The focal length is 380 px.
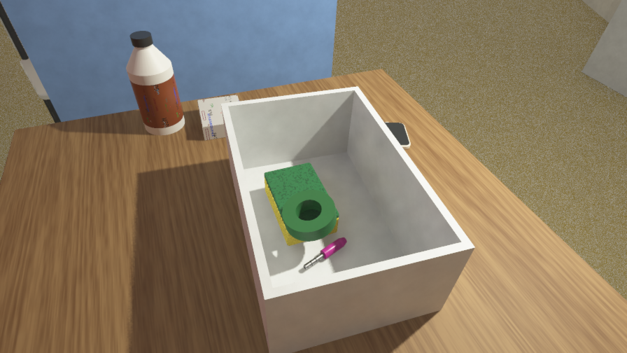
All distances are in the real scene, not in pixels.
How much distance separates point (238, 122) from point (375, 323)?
1.039ft

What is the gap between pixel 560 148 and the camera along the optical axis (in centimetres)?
223.2

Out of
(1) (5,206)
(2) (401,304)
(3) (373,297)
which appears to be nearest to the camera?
(3) (373,297)

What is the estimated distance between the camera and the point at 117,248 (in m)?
0.486

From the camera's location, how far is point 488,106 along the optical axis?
253.0cm

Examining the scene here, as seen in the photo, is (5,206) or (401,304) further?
(5,206)

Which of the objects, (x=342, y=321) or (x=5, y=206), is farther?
(x=5, y=206)

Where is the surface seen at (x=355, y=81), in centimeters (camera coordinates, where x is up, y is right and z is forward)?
(20.2, 8.9, 81.5)

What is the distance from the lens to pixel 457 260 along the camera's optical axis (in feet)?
1.201

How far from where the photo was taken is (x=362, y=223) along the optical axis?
527mm

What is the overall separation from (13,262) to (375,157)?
18.60 inches

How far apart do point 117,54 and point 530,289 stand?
95.0 cm

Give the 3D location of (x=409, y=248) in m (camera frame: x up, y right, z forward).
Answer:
(-0.090, 0.118, 0.475)

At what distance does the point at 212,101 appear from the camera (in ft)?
2.251

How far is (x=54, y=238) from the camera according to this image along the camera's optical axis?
0.494 metres

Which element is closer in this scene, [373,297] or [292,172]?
[373,297]

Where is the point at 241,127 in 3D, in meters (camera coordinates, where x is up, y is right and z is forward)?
(0.070, -0.103, 0.544)

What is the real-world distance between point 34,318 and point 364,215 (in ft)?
1.336

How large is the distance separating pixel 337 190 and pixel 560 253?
0.309m

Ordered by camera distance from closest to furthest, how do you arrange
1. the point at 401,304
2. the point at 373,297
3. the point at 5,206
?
the point at 373,297 < the point at 401,304 < the point at 5,206

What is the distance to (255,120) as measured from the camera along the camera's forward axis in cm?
54.3

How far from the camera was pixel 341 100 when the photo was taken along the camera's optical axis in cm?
56.3

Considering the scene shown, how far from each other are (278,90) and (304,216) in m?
0.373
